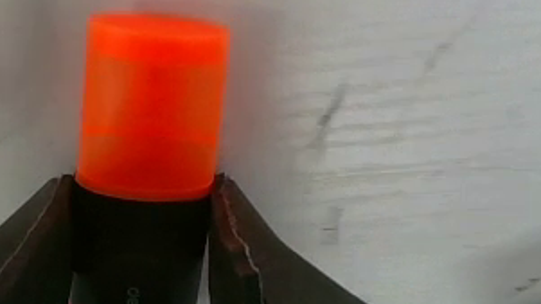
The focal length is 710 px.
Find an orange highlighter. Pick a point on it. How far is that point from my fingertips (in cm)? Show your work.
Where the fingertips would meet: pixel (143, 197), depth ≈ 14.9 cm
Orange highlighter: pixel (155, 67), depth ≈ 12.4 cm
Forward = object depth - fingertip depth = 12.4 - 14.9 = -2.5 cm
Right of the fingertips ≈ 0.3 cm
Down from the fingertips ≈ -2.5 cm
Straight-line distance = sqrt(forward^2 + right^2 + down^2) = sqrt((-2.5)^2 + 0.3^2 + (-2.5)^2) = 3.5 cm
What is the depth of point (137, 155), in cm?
12.8
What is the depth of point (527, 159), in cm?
14.5
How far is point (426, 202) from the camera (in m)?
0.15
